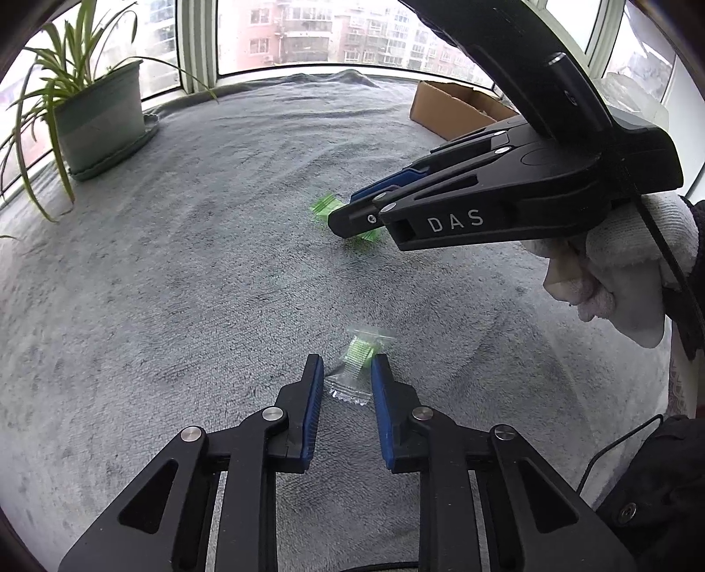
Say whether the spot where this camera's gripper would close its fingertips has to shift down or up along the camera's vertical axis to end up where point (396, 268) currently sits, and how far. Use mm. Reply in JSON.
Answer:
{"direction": "up", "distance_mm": 50}

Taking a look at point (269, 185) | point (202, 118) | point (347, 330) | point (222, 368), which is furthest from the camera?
point (202, 118)

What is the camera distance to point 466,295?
0.166 meters

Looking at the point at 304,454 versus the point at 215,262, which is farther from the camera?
the point at 215,262

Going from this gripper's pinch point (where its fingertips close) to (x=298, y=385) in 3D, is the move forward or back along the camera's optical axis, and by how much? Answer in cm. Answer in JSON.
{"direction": "back", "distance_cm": 3.6}

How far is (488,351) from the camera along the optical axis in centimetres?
14.5

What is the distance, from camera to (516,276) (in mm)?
183

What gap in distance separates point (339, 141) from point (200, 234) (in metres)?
0.176

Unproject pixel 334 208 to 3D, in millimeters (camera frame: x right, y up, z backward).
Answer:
(-9, 58, -182)

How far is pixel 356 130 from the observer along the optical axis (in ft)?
0.900

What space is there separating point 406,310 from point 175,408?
137mm

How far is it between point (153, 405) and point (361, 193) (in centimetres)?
17.3

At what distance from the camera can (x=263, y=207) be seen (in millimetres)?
185

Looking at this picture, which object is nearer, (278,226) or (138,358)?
(138,358)

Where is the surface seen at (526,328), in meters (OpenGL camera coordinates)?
(0.125, -0.025, -0.158)

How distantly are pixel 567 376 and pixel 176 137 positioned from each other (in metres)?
0.457

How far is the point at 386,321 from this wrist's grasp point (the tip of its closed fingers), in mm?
34

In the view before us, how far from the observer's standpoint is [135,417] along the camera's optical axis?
97 millimetres

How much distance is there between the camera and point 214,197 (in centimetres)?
18.6

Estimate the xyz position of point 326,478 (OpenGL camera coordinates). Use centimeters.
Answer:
(-0.9, -8.3, -10.0)

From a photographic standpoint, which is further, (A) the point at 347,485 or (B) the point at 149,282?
(B) the point at 149,282

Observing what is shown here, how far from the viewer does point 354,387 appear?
12.5 cm

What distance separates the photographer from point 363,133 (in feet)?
0.895

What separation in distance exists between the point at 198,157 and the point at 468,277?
10.56 inches

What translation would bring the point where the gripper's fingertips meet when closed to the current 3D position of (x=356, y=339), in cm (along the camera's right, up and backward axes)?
(0.5, 1.1, -0.8)

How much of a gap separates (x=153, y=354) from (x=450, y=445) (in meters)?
0.145

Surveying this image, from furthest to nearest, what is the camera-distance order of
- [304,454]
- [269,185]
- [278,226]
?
[269,185]
[278,226]
[304,454]
